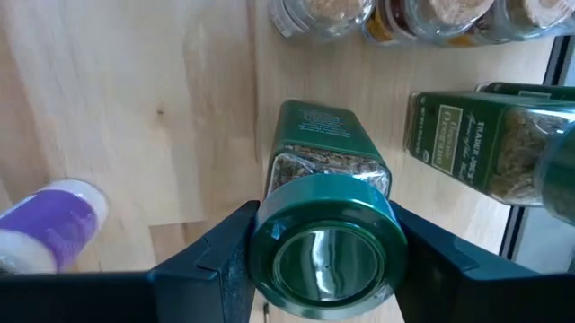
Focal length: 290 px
| Euclidean distance the spot at pixel [436, 30] to the jar near [328, 220] | 0.10 m |
| the spot at pixel [284, 138] to the spot at pixel [78, 141] straight line | 0.18 m |
| camera-nearest of the jar near [328, 220] and the spot at pixel [428, 117] | the jar near [328, 220] |
| estimated 3D distance, the spot at pixel [151, 152] to the spot at pixel [492, 30] | 0.22 m |
| distance from camera to the spot at pixel [492, 30] | 0.14 m |
| depth to the spot at pixel [151, 152] | 0.21 m |
| lens-to-spot at pixel [436, 30] distance | 0.12 m |
